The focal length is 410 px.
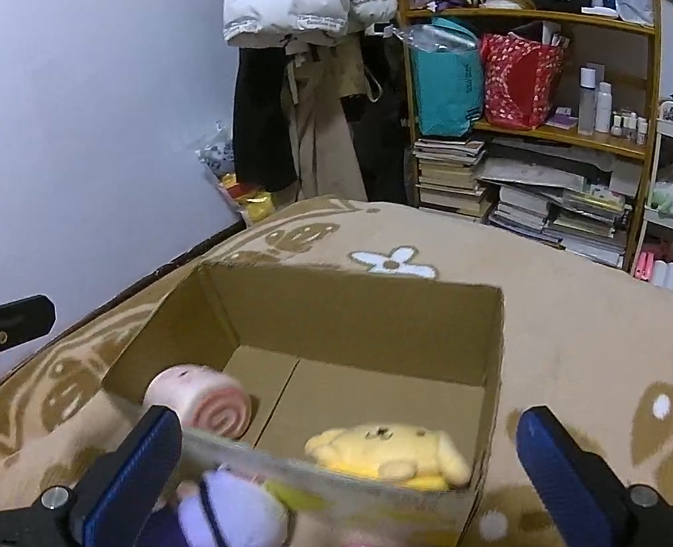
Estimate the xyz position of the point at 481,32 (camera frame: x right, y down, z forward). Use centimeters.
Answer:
(38.1, -65.1, 91.0)

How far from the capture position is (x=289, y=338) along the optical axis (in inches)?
14.16

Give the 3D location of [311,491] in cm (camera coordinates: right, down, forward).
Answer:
(-1.5, 12.1, 20.6)

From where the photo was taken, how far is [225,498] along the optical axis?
21.7cm

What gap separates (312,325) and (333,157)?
3.181 feet

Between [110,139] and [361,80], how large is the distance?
775 mm

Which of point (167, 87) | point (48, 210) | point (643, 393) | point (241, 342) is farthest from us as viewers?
point (167, 87)

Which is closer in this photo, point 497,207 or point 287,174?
point 497,207

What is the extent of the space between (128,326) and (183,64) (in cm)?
100.2

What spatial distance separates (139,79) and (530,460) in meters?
1.322

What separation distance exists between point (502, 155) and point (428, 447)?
106.9 centimetres

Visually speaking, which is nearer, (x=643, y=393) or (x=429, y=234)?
(x=643, y=393)

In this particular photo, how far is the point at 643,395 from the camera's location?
277mm

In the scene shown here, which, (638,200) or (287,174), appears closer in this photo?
(638,200)

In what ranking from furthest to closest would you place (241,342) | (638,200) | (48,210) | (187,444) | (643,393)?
(48,210)
(638,200)
(241,342)
(643,393)
(187,444)

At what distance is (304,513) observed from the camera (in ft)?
0.822

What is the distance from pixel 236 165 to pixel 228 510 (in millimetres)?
1135

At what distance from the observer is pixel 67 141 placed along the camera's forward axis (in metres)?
0.951

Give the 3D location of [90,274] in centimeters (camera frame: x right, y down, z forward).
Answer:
(-77.7, -0.4, 113.0)

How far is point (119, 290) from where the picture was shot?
1225 millimetres

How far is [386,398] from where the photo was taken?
0.324 metres

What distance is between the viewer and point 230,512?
0.210m

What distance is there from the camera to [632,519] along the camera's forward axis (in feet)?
0.173
